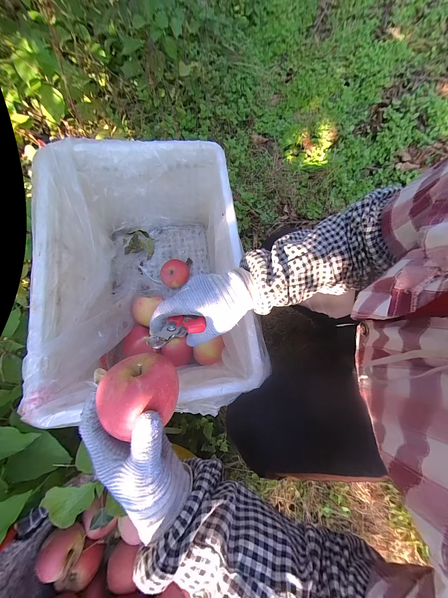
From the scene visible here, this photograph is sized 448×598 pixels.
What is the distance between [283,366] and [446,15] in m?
1.952

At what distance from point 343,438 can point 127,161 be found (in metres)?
0.642

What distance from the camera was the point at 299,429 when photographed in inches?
13.91

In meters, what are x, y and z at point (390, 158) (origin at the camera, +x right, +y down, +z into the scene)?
(0.616, -0.520, 0.760)

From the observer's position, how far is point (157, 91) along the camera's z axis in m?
0.702

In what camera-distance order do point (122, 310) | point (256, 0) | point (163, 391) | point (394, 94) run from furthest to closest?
point (256, 0) > point (394, 94) > point (122, 310) > point (163, 391)

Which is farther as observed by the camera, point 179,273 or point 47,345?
point 179,273

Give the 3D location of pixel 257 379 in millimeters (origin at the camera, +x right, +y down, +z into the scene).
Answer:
(53, 126, 331)

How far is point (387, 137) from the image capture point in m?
0.779

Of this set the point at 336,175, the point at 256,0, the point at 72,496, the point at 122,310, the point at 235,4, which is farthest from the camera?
the point at 256,0

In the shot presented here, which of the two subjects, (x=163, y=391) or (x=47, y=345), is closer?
(x=163, y=391)

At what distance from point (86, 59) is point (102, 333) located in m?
1.054

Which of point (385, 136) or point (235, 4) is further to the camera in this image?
point (235, 4)

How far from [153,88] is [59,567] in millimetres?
1238

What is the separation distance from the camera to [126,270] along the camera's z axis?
587 mm

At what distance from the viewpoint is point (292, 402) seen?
1.265 ft

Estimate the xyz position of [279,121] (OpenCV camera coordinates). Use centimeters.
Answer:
(23.4, -74.8, 86.2)

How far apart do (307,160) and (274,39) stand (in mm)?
835

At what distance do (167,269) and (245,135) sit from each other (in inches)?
25.80

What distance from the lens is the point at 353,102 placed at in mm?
855

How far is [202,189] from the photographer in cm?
52.1

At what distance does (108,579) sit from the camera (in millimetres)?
407

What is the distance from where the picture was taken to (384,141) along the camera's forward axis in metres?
0.777
